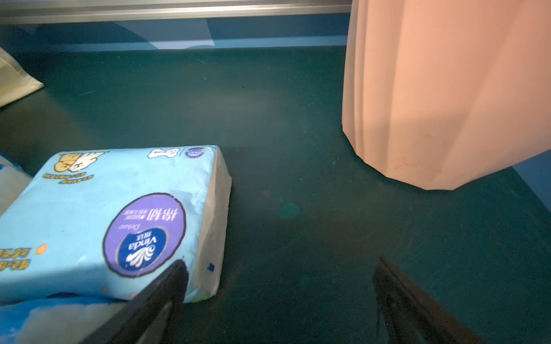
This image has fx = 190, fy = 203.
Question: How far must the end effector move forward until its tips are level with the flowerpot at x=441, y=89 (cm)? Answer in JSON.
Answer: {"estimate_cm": 5.6}

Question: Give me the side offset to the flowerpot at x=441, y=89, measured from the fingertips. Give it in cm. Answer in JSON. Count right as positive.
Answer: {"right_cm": 9.5}

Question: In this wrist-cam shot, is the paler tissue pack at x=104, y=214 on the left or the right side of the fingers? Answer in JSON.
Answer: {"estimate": "left"}

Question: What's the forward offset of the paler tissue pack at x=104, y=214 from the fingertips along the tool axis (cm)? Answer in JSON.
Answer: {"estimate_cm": 3.5}

